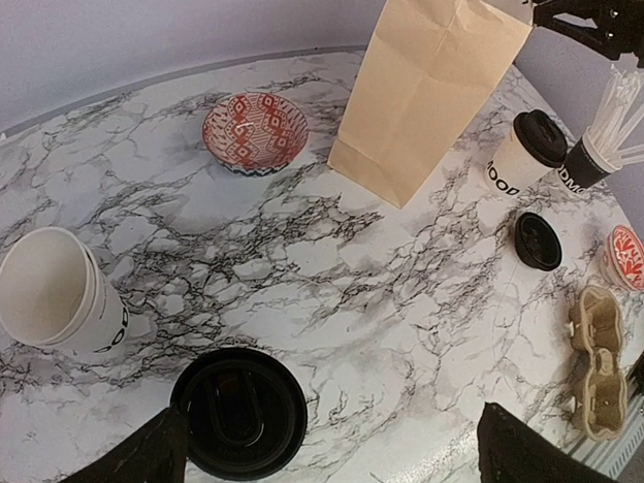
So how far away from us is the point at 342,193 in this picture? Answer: I'd say 16.4 inches.
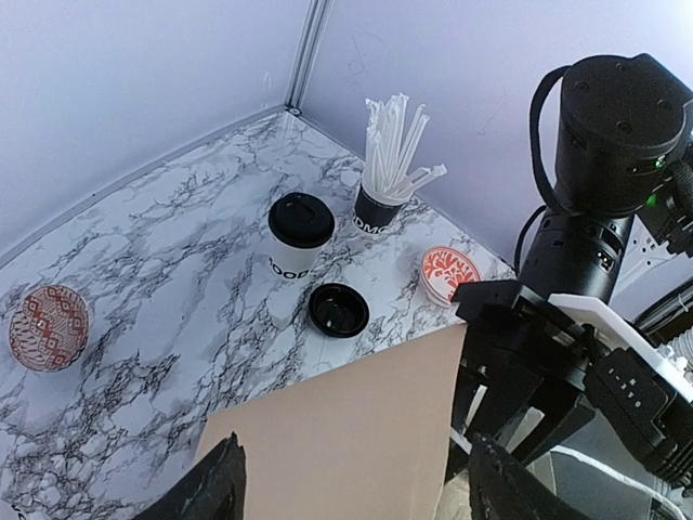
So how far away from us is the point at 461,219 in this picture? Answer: I'd say 32.1 inches.
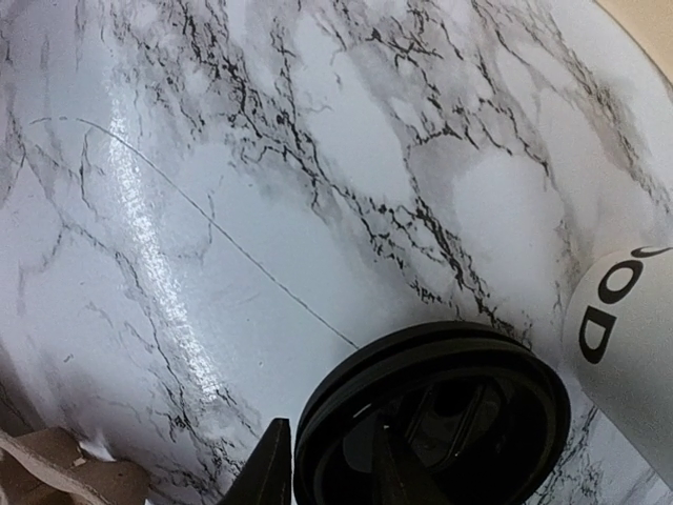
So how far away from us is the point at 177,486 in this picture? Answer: I'd say 5.2 inches.
